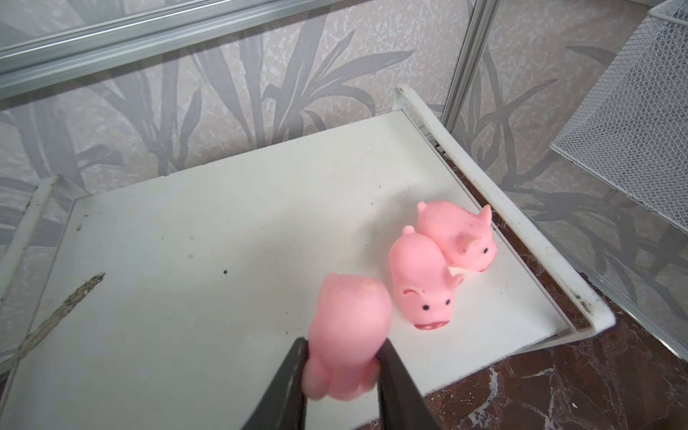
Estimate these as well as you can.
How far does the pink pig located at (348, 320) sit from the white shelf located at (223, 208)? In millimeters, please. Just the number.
145
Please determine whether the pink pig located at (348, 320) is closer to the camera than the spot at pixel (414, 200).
yes
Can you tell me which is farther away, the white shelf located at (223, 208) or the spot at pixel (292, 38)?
spot at pixel (292, 38)
